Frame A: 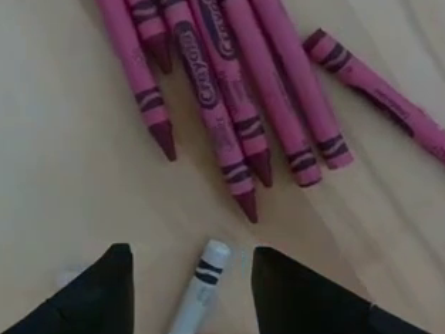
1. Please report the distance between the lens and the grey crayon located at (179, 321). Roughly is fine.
About 165 mm
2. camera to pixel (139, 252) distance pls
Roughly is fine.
About 163 mm
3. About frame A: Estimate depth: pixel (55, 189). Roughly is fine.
About 156 mm
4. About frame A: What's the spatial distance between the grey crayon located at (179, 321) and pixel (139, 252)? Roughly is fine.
About 29 mm
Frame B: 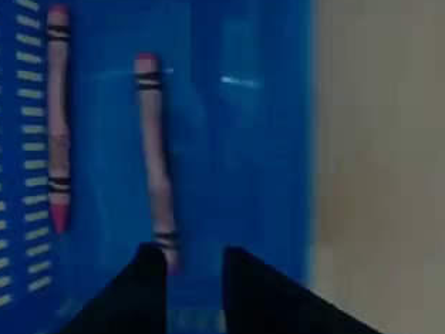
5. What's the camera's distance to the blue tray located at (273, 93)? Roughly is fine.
About 174 mm
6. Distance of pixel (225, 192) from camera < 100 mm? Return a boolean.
False
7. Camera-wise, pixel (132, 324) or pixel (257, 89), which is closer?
Pixel (132, 324)
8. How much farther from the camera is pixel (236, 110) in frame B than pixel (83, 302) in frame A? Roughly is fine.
105 mm
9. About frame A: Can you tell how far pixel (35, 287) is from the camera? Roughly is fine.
About 159 mm
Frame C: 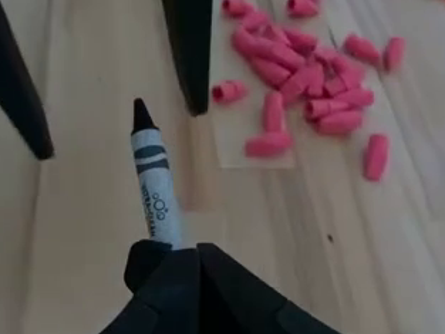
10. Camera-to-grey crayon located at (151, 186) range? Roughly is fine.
About 115 mm
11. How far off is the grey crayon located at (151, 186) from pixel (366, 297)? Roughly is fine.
About 149 mm
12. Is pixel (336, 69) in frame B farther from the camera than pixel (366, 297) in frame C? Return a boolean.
False
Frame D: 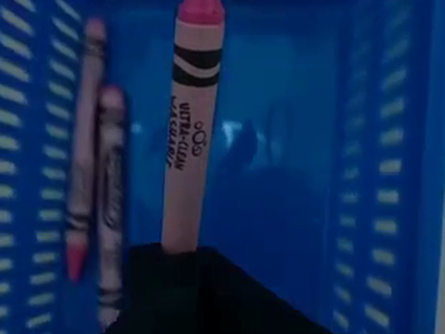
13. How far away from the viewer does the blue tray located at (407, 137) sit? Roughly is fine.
About 107 mm
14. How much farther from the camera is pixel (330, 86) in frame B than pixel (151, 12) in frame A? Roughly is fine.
25 mm
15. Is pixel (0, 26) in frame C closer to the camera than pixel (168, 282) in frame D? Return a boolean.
False
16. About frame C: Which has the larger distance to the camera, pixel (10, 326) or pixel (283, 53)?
Pixel (283, 53)
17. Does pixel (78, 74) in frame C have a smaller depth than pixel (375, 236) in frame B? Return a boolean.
False
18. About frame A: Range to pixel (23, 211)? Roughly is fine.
About 155 mm
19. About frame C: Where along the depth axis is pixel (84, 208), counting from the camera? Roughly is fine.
About 216 mm
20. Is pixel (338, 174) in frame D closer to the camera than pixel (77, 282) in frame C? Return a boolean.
True
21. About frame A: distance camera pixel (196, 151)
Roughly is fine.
About 161 mm
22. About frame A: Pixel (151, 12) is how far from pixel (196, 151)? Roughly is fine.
About 48 mm
